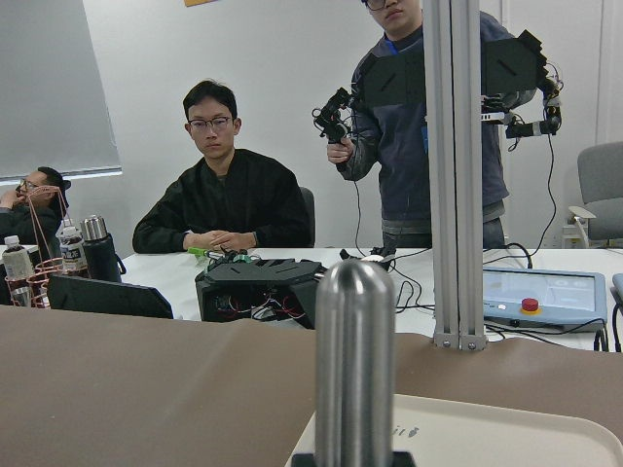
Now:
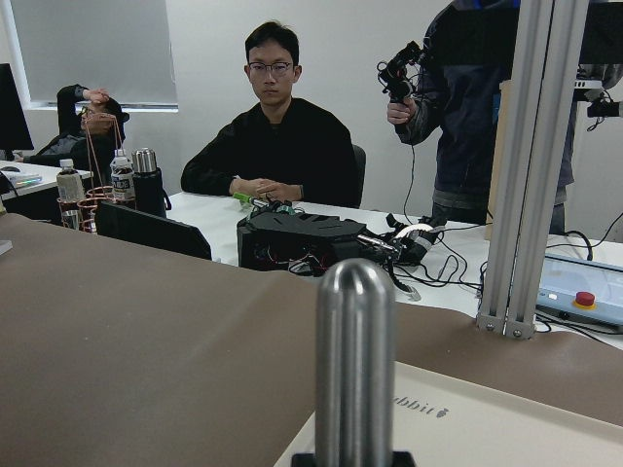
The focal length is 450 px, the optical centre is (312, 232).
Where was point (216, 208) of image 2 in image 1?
[172, 266]
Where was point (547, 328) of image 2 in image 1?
[501, 337]
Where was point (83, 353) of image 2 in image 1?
[51, 433]
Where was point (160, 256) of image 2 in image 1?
[120, 322]
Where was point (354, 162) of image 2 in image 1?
[303, 204]
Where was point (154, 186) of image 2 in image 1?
[106, 252]
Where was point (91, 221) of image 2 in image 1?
[43, 296]
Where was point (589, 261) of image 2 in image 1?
[529, 269]
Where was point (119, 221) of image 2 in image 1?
[73, 292]
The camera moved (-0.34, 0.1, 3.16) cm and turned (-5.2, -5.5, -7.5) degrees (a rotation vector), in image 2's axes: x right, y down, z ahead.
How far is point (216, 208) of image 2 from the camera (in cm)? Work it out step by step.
In image 1: (172, 266)
Lens distortion: small
Without the rotation = (172, 266) rotated by (5.2, 5.5, 7.5) degrees = (218, 210)
Parallax in x = 218 − 216 = 2 px, too small to triangulate
Depth ≈ 146.9 cm
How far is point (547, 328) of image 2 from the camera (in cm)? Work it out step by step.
In image 1: (501, 337)
Lens distortion: small
Without the rotation = (501, 337) rotated by (5.2, 5.5, 7.5) degrees = (536, 326)
Parallax in x = 536 − 547 = -11 px
Pixels from centre = 536 − 312 = 224 px
Depth = (focal length × move right − pixels from centre × move ahead) / parallax = (450 × (-0.34) − 224 × 3.16) / (-11) = (-153 − 707.84) / (-11) = -860.84 / (-11) = 78.3 cm
